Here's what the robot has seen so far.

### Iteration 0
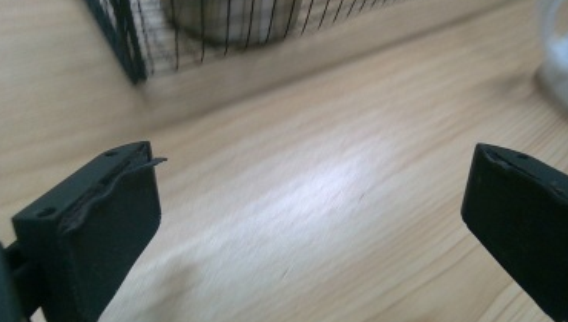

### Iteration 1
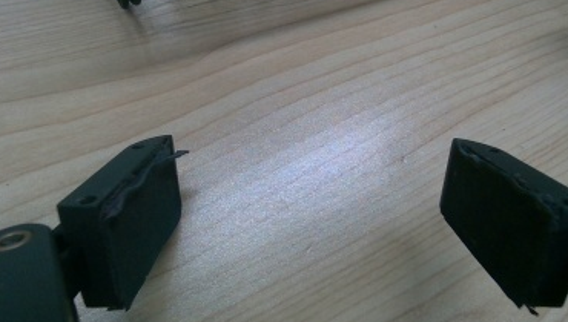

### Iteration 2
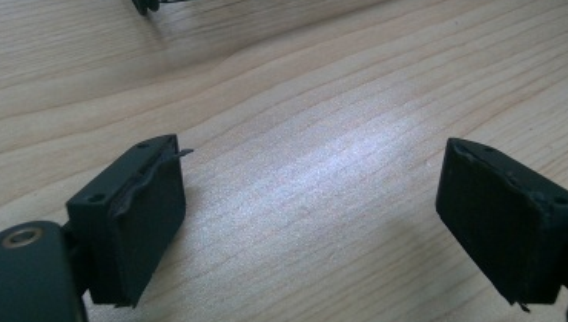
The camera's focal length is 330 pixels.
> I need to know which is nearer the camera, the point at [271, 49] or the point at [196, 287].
The point at [196, 287].
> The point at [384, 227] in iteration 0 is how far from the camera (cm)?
15.0 cm.
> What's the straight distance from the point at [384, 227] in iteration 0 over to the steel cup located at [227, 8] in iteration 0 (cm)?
13.4 cm.
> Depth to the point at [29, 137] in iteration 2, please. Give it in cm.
11.1 cm.
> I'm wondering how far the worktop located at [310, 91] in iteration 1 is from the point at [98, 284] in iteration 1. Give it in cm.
9.8 cm.
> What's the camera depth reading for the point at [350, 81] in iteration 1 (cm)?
14.0 cm.
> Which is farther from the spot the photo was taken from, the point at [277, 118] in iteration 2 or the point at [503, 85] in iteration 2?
The point at [503, 85] in iteration 2.
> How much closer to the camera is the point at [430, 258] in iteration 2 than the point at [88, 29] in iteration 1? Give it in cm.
2.4 cm.
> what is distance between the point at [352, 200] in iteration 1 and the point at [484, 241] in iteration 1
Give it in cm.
4.6 cm.
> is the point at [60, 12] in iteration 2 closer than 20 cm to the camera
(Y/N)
Y.
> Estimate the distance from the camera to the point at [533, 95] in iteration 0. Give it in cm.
21.5 cm.
